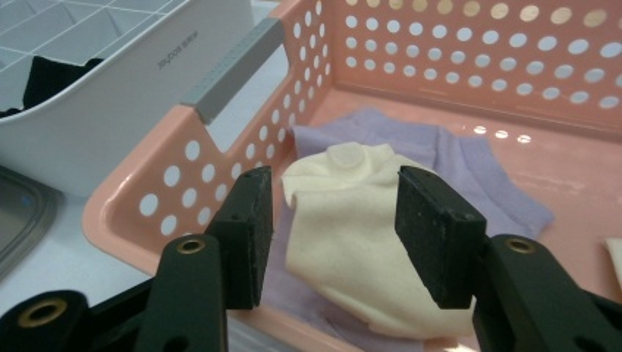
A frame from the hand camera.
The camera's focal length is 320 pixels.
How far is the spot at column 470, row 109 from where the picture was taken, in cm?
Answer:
Looks like 22.8 cm.
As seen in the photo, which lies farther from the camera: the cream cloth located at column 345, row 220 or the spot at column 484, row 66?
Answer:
The spot at column 484, row 66 lies farther out.
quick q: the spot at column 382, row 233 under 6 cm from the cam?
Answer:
no
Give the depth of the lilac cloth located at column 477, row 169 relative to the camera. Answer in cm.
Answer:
Estimated at 19.1 cm.
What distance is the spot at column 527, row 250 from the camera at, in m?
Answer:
0.065 m or so.
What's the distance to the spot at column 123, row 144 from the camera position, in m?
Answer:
About 0.207 m from the camera.
